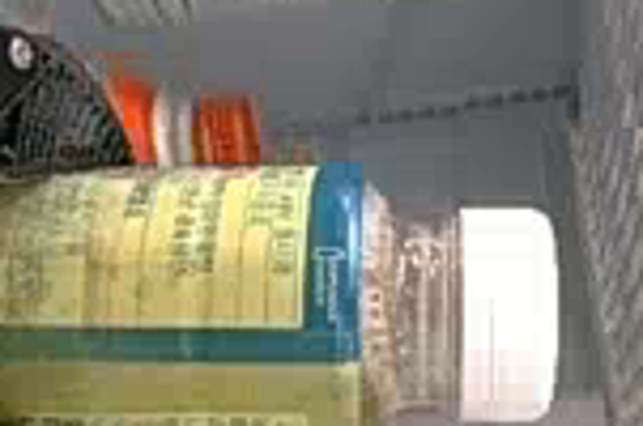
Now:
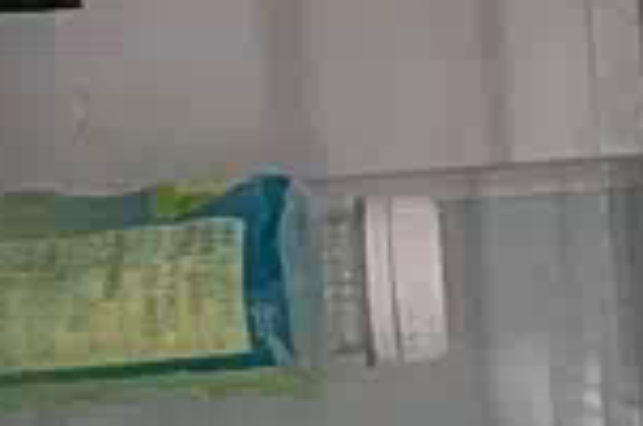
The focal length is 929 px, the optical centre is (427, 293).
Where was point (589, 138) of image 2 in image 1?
out of view
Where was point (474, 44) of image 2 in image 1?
out of view
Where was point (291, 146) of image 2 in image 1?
out of view
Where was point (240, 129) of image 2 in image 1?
out of view
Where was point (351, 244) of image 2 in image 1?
out of view
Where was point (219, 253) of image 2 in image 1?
out of view
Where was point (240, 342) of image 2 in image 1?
out of view
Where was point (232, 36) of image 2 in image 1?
out of view
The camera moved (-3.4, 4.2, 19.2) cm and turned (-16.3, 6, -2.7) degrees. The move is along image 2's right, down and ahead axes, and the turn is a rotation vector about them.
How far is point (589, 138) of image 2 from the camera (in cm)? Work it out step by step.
In image 1: out of view, so can't triangulate
Depth ≈ 36.2 cm
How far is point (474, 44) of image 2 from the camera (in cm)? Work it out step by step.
In image 1: out of view, so can't triangulate
Depth ≈ 36.2 cm
